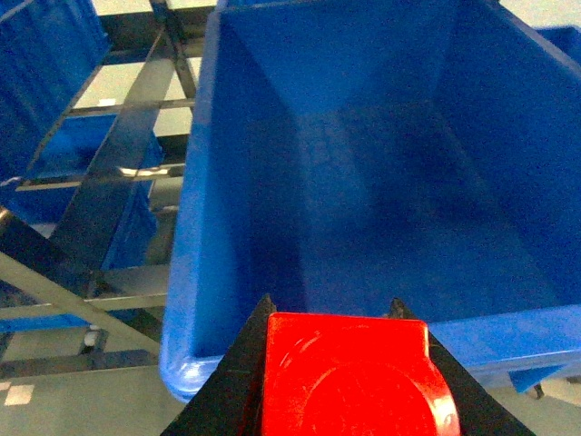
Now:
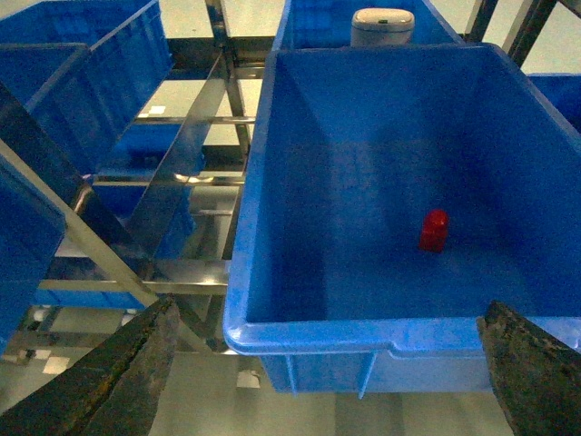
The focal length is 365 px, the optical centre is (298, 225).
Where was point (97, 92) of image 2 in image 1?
[8, 77]
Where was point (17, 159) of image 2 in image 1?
out of view
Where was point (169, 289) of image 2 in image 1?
[117, 305]
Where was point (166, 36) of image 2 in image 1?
[98, 13]
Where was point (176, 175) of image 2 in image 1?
[121, 170]
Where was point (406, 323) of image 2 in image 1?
hidden
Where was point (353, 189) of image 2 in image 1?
[326, 165]
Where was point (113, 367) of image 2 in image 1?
on the gripper
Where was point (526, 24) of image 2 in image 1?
out of view
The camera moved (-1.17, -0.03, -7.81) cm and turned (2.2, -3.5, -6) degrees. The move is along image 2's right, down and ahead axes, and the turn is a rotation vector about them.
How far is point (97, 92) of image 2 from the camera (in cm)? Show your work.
Match in image 1: (8, 77)
Lens distortion: small
With the camera's turn undone = (8, 77) rotated by (-2.2, 3.5, 6) degrees = (62, 73)
Parallax in x = 62 - 97 = -35 px
Pixels from centre = 62 - 298 = -236 px
Depth = (focal length * move right - pixels from centre * move ahead) / parallax = (365 * (-1.17) - (-236) * (-7.81)) / (-35) = (-427.05 - 1843.16) / (-35) = -2270.21 / (-35) = 64.9 cm
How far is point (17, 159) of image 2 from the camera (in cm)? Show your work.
Match in image 1: out of view, so can't triangulate
Depth ≈ 29.7 cm
